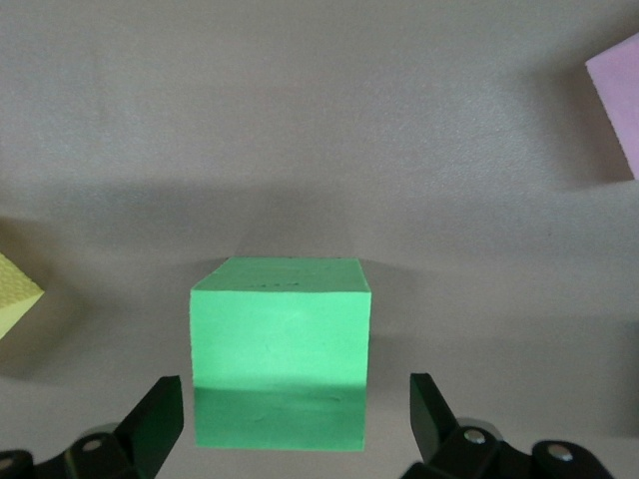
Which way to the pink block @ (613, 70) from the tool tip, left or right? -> right
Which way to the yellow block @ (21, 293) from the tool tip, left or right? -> left
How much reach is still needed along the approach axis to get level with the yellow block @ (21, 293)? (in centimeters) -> approx. 2.4 cm
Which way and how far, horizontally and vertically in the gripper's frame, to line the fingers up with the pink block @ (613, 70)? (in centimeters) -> 13.6 cm to the right / 13.2 cm up
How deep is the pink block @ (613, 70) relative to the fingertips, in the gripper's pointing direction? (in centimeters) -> approx. 1.4 cm
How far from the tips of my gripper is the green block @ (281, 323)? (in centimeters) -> approx. 4.9 cm
